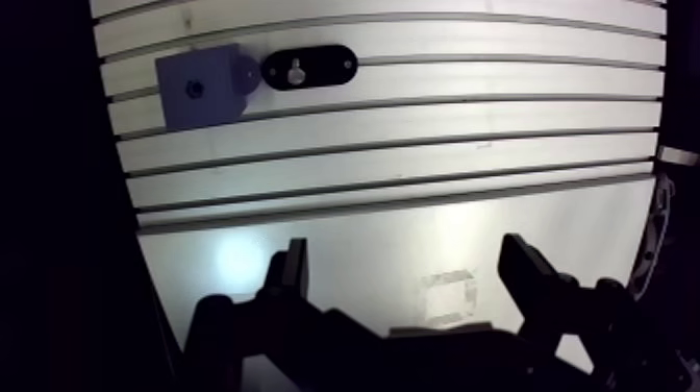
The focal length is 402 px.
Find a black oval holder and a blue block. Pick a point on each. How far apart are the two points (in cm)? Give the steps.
Black oval holder: pixel (308, 69), depth ≈ 41.8 cm
Blue block: pixel (198, 87), depth ≈ 37.1 cm
Gap in the image plane ≈ 11.1 cm
Depth gap = 41.8 − 37.1 = 4.7 cm
Straight-line distance = √(gap in the image plane² + depth gap²) = √(11.1² + 4.7²) = 12.1 cm
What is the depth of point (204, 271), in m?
0.512
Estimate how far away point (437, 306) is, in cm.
56.5
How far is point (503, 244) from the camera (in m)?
0.166
